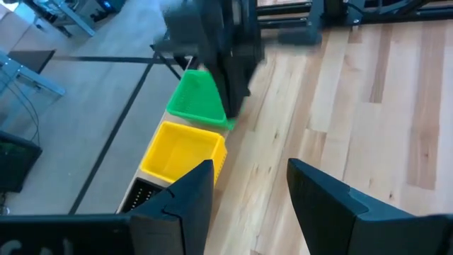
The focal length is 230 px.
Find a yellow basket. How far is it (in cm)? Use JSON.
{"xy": [185, 144], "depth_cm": 53.3}
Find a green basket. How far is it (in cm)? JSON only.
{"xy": [195, 105], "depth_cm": 56.4}
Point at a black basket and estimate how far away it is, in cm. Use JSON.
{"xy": [145, 190], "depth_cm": 48.0}
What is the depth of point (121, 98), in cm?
222.6
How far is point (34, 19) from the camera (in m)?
3.55
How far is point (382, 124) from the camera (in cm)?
43.9
